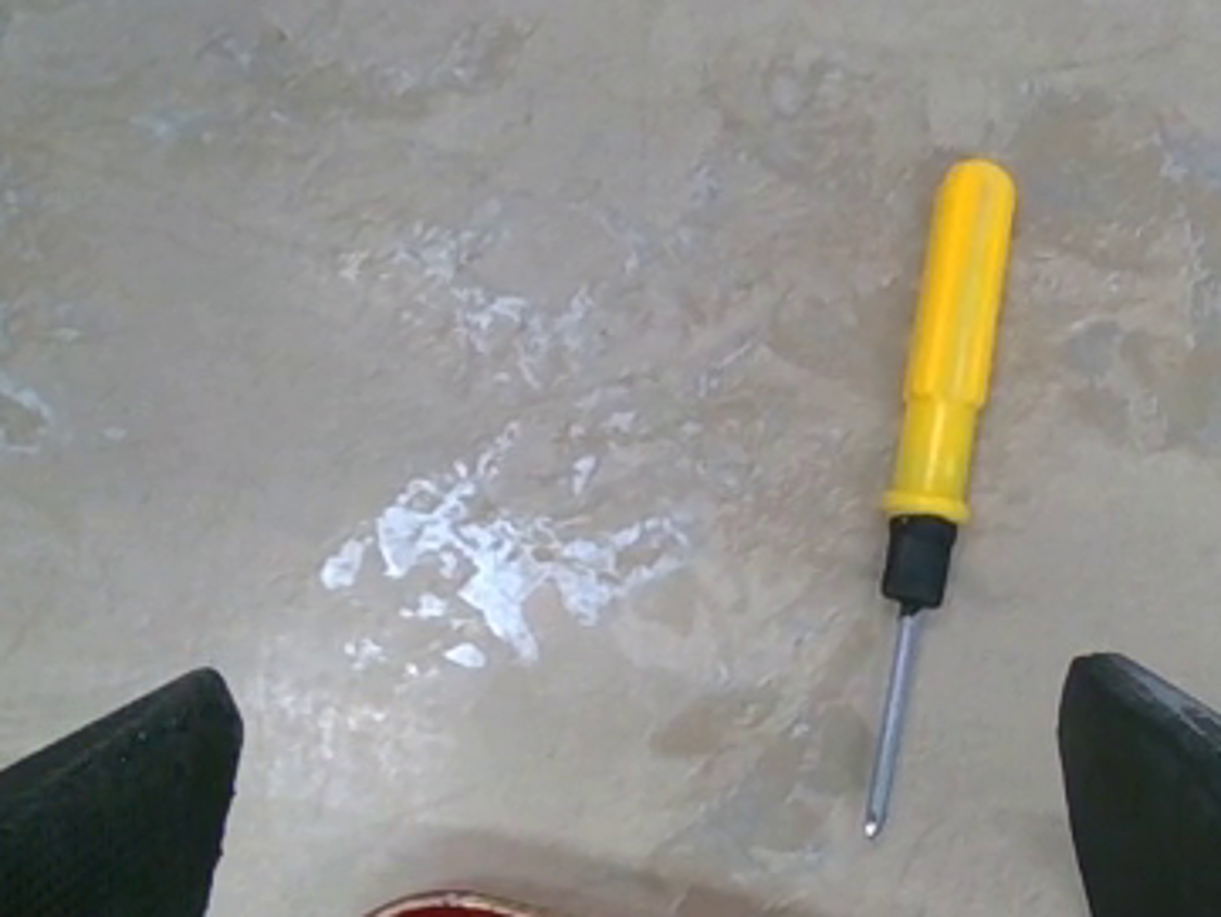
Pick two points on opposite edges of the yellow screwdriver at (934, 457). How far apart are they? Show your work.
True span ≈ 14.8 cm
Opposite edges: (876, 835), (980, 159)
Span in the image = √((980 − 876)² + (835 − 159)²) = 684 px
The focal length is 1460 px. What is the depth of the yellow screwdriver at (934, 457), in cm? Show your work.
Depth = focal length × true span ÷ span in the image = 1460 × 14.8 ÷ 684 = 31.6 cm
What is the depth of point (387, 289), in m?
0.322
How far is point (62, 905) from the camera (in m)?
0.106
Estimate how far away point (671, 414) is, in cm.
32.2
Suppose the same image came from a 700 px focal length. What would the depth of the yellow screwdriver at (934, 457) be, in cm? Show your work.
Depth = focal length × true span ÷ span in the image = 700 × 14.8 ÷ 684 = 15.1 cm
